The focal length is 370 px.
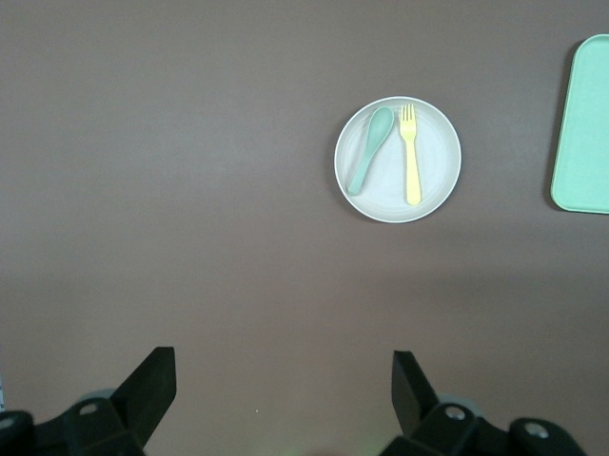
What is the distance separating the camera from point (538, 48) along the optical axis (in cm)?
56.9

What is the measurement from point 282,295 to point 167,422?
1.122ft

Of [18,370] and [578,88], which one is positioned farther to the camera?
[18,370]

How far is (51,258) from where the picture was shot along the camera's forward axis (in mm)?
682

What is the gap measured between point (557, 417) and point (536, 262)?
279 millimetres

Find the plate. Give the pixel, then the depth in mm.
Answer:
(437,161), 600 mm

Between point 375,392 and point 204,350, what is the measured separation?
12.67 inches

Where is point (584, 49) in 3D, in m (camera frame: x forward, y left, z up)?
(0.562, -0.425, 0.280)

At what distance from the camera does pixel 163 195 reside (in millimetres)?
649

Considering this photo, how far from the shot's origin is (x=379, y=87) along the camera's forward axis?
1.958 feet

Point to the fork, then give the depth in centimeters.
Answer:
(411, 157), 59.8 centimeters

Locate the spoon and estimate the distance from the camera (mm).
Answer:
(368,148), 599 mm

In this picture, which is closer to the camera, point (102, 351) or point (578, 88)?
point (578, 88)

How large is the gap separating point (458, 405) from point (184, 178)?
0.612m

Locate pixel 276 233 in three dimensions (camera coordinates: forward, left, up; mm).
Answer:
(641, 54, -2)

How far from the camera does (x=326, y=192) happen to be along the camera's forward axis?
0.625 metres

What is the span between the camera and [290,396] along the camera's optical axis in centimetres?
67.6

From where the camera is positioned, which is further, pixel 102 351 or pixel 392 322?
pixel 102 351

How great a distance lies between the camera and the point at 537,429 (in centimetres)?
9.5

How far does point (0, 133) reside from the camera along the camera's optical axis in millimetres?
659
